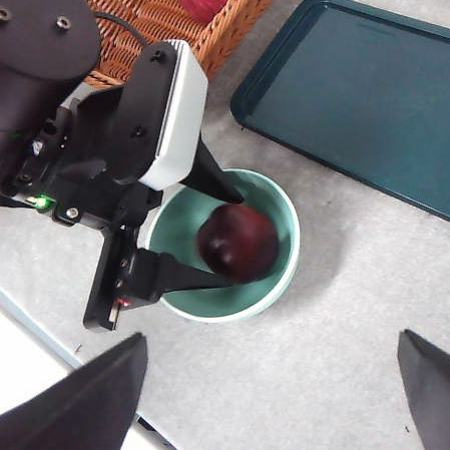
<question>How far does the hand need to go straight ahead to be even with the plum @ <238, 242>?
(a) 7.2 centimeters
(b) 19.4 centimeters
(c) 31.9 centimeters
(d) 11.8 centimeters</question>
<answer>(b) 19.4 centimeters</answer>
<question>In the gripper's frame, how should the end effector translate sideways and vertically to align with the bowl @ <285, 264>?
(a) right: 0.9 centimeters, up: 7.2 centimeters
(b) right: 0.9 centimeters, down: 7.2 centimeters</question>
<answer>(b) right: 0.9 centimeters, down: 7.2 centimeters</answer>
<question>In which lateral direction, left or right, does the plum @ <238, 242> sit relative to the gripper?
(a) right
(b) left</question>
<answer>(b) left</answer>
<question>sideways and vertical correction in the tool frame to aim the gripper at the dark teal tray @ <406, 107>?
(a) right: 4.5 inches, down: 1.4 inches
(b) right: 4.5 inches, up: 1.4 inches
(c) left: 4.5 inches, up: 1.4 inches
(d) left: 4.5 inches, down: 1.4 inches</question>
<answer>(b) right: 4.5 inches, up: 1.4 inches</answer>
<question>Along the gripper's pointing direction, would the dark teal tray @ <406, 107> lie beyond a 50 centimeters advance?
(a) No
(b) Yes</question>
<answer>(a) No</answer>
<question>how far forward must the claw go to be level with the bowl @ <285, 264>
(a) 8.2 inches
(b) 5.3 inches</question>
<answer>(a) 8.2 inches</answer>
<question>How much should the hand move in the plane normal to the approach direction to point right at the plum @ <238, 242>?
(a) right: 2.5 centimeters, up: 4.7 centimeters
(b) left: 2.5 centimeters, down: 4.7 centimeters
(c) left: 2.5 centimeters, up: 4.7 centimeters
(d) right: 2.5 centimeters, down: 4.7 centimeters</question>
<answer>(b) left: 2.5 centimeters, down: 4.7 centimeters</answer>
